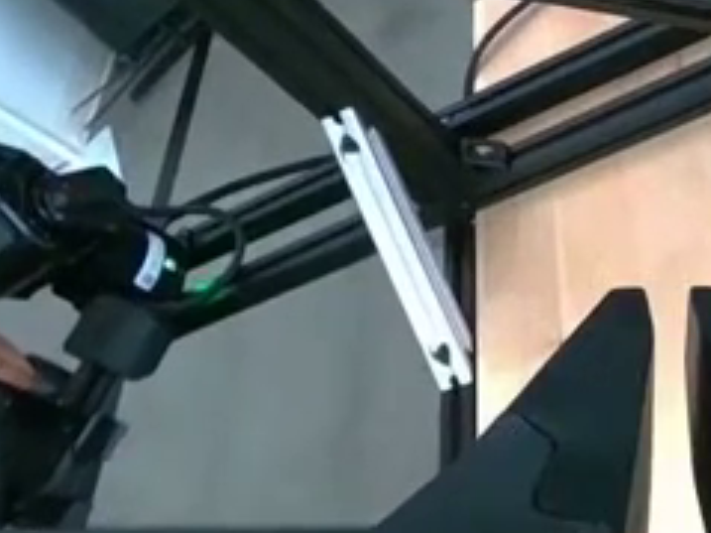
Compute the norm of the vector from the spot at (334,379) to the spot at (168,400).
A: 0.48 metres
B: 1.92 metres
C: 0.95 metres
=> A
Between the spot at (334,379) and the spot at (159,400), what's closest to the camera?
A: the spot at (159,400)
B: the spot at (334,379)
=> B
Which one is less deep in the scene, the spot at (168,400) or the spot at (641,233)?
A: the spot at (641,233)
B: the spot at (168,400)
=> A
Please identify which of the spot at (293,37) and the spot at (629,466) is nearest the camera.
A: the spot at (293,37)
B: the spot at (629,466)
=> B
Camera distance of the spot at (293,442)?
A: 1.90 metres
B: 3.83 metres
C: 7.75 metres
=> A
